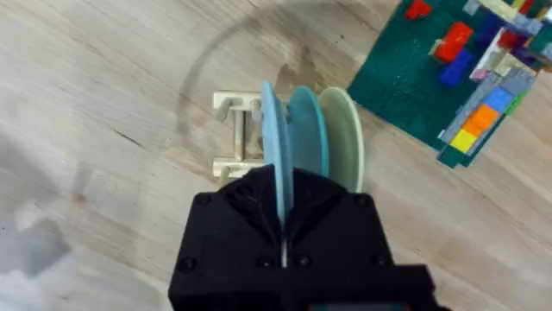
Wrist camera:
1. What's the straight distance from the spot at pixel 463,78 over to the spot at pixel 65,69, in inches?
I'd say 14.7 in.
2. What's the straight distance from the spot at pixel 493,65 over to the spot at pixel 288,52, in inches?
I'd say 6.7 in.
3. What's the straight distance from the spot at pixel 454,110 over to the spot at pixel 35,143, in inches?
I'd say 16.3 in.
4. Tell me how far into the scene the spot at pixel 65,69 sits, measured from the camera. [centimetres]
28.6 cm from the camera.
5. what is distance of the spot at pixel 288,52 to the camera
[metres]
Its depth is about 0.295 m.
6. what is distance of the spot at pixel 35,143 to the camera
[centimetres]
About 30.4 cm from the camera.
